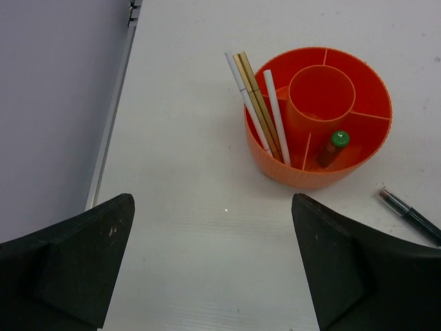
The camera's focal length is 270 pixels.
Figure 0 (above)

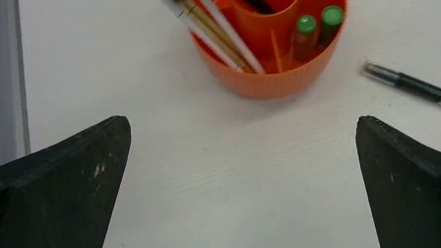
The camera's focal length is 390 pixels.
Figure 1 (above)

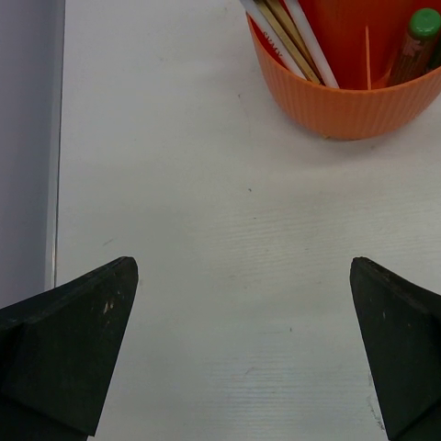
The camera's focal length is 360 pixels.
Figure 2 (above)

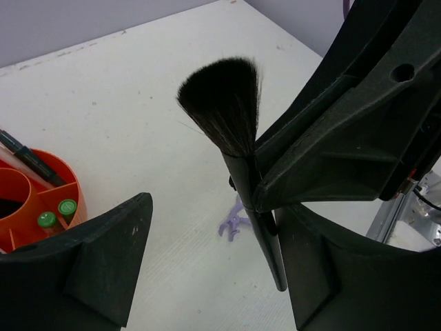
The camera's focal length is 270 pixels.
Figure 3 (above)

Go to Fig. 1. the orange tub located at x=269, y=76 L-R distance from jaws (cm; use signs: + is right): 1.7
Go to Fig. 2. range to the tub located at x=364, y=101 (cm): 21.1
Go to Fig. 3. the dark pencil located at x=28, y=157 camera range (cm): 31.6
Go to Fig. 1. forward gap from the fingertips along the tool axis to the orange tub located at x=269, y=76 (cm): 12.7
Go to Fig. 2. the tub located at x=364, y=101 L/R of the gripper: right
